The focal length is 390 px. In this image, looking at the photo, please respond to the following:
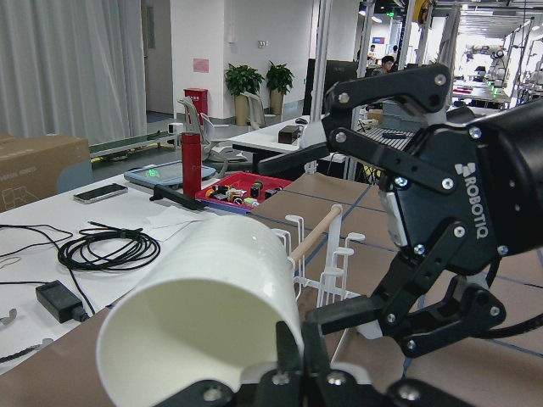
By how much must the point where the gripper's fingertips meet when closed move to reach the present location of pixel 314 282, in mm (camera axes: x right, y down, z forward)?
(66, 92, 598)

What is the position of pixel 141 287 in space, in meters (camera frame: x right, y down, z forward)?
(-0.049, 0.031, 0.147)

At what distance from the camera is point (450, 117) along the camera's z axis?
20.3cm

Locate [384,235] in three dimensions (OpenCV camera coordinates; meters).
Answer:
(0.284, 0.077, 1.005)

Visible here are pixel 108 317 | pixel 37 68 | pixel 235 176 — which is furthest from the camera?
pixel 37 68

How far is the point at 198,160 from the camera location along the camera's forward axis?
1.319m

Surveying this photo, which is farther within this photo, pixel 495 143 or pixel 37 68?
pixel 37 68

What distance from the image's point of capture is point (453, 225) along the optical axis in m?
0.199

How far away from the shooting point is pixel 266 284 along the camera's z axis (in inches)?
5.96

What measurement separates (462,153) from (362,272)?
0.658m

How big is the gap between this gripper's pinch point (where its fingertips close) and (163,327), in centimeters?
7.1

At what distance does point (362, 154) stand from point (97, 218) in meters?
1.118

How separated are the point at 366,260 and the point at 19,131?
3.571m

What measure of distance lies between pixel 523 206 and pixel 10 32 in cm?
400.7

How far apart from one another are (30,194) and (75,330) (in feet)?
8.237

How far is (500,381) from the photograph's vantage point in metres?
0.565

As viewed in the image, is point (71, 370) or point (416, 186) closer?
point (416, 186)

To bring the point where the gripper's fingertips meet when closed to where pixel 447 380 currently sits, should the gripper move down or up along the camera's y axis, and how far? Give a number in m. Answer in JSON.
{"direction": "down", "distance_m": 0.193}

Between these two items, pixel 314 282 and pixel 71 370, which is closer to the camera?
pixel 71 370

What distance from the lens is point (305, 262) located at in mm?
841

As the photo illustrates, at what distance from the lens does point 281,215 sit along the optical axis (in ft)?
3.537

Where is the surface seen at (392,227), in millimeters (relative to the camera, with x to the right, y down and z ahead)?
(64, 12, 211)

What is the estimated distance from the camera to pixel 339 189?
131.2 cm

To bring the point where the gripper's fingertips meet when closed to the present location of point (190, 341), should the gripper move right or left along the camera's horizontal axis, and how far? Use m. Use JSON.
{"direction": "left", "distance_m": 0.053}

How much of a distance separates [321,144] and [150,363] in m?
0.130

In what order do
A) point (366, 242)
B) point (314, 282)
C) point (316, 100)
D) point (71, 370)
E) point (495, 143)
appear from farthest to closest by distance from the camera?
point (316, 100) > point (366, 242) > point (314, 282) > point (71, 370) > point (495, 143)

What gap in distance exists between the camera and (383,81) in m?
0.192
